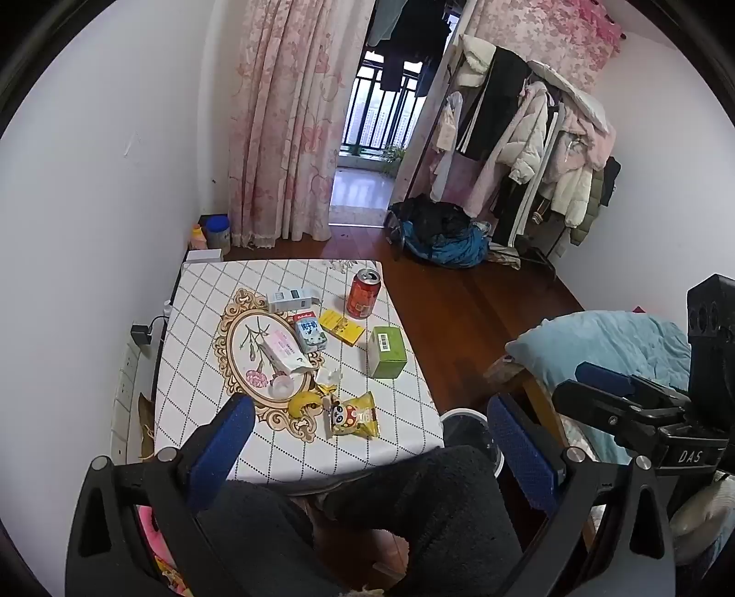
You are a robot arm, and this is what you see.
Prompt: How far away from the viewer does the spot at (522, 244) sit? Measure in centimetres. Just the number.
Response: 216.0

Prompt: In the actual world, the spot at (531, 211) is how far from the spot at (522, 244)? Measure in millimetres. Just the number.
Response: 590

